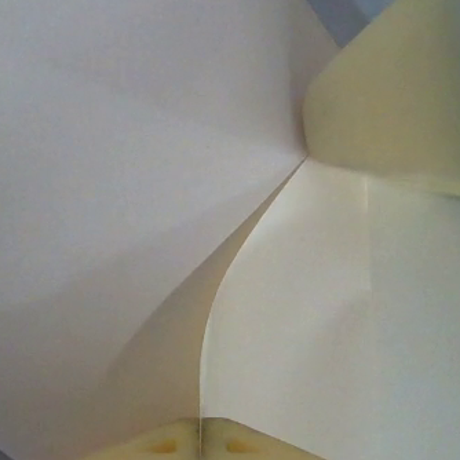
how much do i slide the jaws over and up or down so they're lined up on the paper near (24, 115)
left 2.8 cm and up 4.9 cm
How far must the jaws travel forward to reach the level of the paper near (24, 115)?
roughly 1.4 cm
